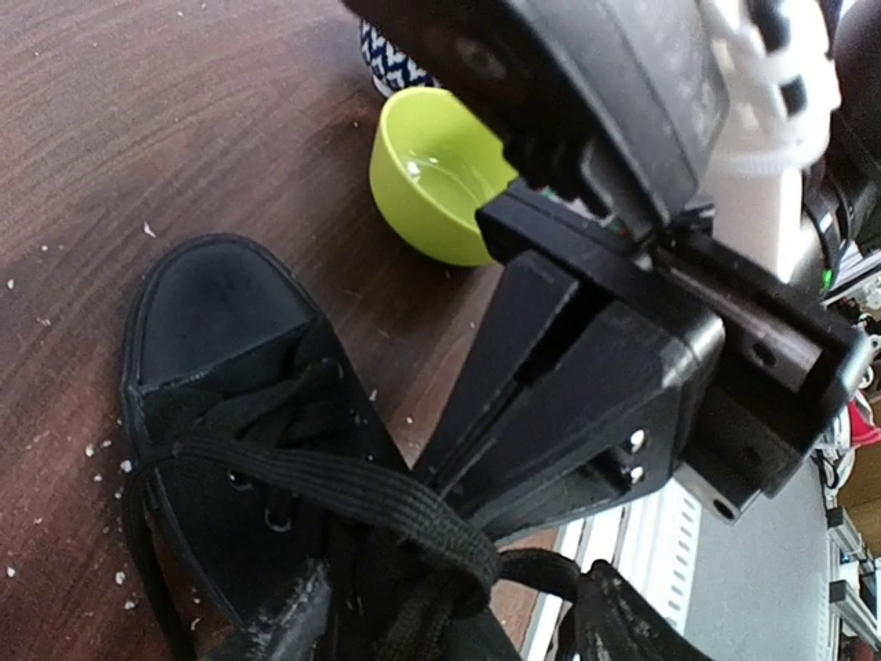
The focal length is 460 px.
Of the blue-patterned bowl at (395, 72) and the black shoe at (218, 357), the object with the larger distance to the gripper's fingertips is the blue-patterned bowl.
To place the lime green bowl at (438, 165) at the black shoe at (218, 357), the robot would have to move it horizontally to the left in the image.
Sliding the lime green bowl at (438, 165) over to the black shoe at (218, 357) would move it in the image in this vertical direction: down.
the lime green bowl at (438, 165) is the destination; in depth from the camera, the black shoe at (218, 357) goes farther
